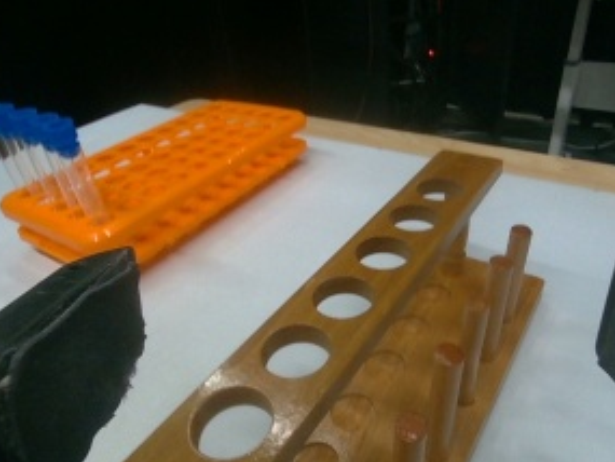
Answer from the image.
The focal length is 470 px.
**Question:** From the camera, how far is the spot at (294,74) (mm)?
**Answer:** About 1659 mm.

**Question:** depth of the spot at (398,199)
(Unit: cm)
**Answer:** About 22.2 cm.

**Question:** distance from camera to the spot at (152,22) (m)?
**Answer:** About 1.396 m.

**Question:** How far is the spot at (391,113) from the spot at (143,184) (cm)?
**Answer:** About 156.8 cm.

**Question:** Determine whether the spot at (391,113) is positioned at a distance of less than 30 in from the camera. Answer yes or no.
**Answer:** No.

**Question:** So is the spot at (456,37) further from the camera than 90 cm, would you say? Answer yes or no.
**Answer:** Yes.

